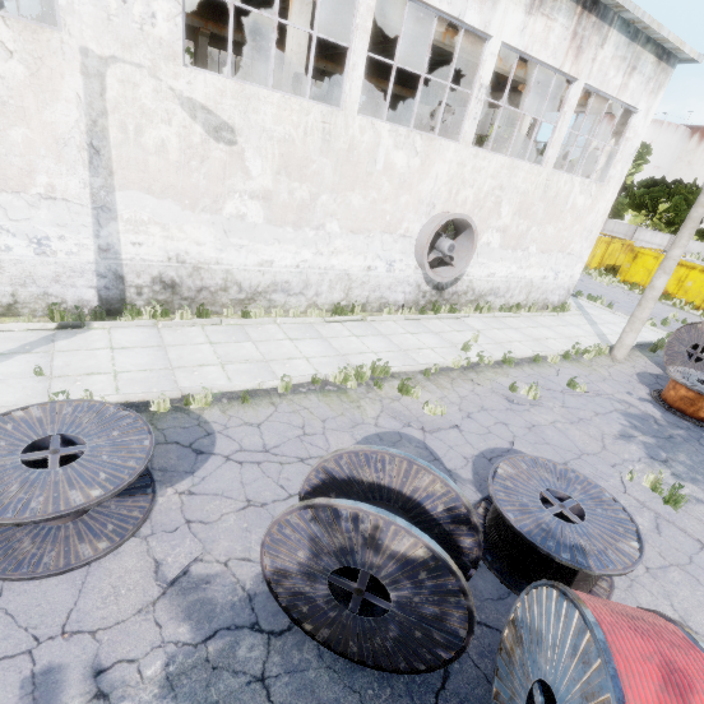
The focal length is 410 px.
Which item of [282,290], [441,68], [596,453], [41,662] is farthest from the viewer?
[441,68]

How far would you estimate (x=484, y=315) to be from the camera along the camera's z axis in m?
15.7

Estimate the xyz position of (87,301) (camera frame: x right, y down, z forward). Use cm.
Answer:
(-611, -114, 958)

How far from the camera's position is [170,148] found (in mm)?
9014

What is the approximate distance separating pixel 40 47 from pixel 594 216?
18.5 m

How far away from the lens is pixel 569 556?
15.6 ft

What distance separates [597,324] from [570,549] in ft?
52.7

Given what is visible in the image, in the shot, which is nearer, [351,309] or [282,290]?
[282,290]

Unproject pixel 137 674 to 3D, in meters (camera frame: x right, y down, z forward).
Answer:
(-2.00, 3.00, 3.70)

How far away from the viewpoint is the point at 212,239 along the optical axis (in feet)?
33.7

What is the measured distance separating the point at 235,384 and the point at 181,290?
3.83 meters

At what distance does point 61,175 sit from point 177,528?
7.47 metres

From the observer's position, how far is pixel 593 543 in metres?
5.04

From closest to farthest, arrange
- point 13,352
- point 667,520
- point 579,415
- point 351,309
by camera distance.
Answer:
point 667,520
point 13,352
point 579,415
point 351,309

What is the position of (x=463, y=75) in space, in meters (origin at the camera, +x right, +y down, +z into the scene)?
(6.33, -15.57, 23.70)

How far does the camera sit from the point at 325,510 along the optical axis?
346cm

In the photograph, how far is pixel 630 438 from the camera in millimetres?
9481

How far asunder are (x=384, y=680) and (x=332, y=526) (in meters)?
1.96

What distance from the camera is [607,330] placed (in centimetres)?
1754

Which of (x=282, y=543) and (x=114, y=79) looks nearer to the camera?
(x=282, y=543)

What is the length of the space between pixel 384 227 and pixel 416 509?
994 cm

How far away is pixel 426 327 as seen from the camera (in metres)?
13.5

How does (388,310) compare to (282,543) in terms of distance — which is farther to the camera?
(388,310)
